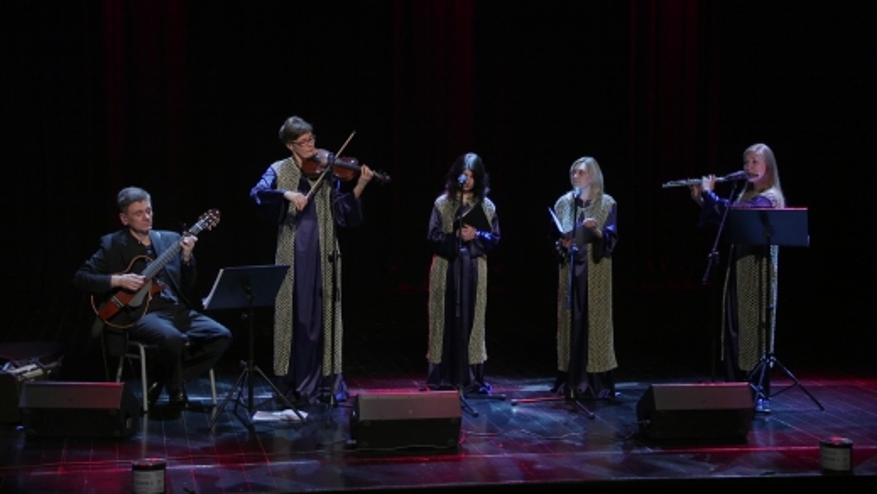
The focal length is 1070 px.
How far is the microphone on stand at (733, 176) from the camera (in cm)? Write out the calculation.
Opposite edges: (716, 178), (747, 175)
Physical size ≈ 19.6 cm
Size in pixels = √((747 - 716)² + (178 - 175)²) = 31 px
Depth = focal length × physical size / size in pixels = 1070 × 19.6 / 31 = 676.5 cm
